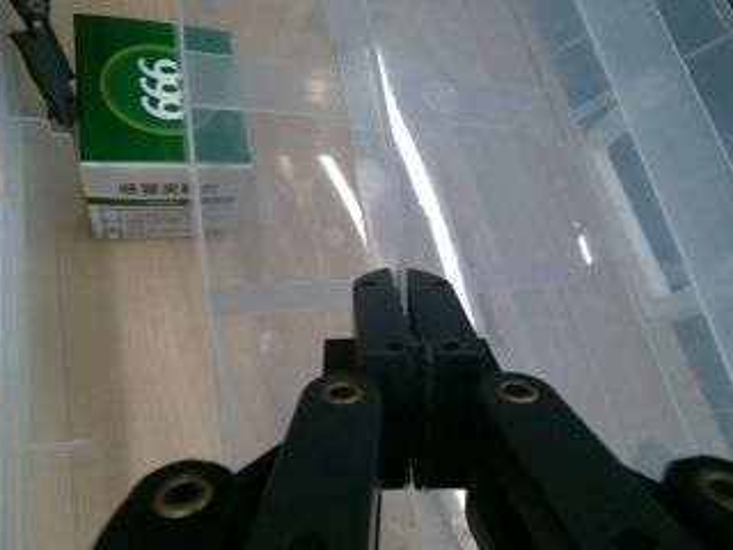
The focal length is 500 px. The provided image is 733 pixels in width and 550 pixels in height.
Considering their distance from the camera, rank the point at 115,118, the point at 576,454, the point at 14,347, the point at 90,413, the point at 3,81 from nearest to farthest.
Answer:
the point at 576,454, the point at 14,347, the point at 3,81, the point at 115,118, the point at 90,413

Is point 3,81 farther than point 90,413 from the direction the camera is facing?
No

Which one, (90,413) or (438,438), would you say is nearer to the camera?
(438,438)

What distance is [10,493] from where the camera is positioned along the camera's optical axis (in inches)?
5.85

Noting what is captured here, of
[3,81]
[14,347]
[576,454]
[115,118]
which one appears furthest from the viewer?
[115,118]

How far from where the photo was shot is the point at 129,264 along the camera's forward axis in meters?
0.281

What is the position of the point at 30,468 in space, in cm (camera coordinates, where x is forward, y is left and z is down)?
(16.0, 11.0, 6.3)

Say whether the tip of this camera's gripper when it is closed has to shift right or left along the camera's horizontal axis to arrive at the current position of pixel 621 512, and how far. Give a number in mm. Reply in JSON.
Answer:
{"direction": "right", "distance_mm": 19}

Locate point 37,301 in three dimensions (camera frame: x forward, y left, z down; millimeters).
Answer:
(252, 169, 14)

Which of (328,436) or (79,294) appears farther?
(79,294)

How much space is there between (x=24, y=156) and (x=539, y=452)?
0.710 feet

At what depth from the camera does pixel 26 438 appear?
6.28 inches

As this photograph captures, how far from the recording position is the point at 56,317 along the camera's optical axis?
256mm

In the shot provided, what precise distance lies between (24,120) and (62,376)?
0.127 meters

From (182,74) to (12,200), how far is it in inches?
4.09

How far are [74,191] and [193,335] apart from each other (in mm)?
108

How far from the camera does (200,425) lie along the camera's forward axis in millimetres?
265

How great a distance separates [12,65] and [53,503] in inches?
7.73

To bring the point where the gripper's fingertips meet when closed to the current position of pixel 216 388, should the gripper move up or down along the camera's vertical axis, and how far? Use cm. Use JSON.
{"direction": "down", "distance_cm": 5.5}

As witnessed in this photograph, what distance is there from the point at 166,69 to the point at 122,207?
0.072 meters

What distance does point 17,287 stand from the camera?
175 mm

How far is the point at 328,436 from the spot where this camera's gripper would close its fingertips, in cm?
5.3

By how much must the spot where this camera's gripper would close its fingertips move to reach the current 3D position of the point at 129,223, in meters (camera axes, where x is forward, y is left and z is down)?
(0.152, 0.134, -0.034)

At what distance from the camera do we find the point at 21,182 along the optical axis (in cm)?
19.2

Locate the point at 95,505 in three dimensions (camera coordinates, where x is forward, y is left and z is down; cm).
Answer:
(23.4, 13.0, 11.0)

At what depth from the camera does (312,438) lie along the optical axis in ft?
0.204

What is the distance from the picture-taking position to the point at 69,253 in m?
0.271
